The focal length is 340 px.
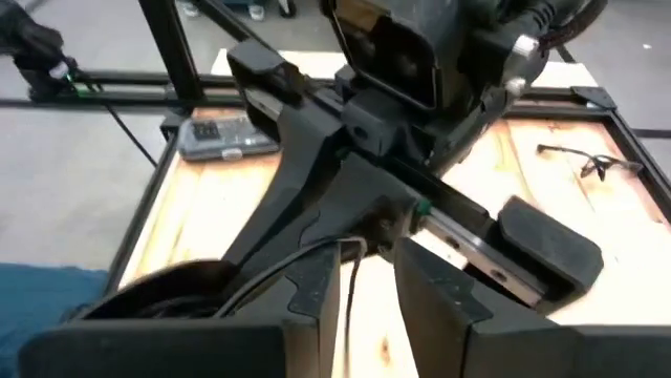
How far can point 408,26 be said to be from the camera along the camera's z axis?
0.309ft

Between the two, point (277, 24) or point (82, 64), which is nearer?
point (82, 64)

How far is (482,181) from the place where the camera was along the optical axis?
0.506 metres

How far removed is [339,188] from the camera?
122 mm

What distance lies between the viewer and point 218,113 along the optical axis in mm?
576

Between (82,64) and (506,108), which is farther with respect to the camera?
(82,64)

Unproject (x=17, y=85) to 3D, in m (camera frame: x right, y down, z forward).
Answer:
(-1.699, -0.557, 1.786)

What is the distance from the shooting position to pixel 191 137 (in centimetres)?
50.4

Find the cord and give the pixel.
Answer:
[350, 291]

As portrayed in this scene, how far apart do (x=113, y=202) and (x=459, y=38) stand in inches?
62.33

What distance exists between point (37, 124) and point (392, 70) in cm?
211.3

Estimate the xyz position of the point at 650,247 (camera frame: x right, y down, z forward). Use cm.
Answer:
(41.5, 7.5, 44.6)

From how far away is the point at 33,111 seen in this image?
5.471 feet

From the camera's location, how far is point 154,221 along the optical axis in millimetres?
451

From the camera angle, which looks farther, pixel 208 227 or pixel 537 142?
pixel 537 142

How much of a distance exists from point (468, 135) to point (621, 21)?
3248 mm

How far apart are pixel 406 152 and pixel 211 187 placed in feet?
1.343

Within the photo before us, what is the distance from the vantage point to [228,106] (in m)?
0.582
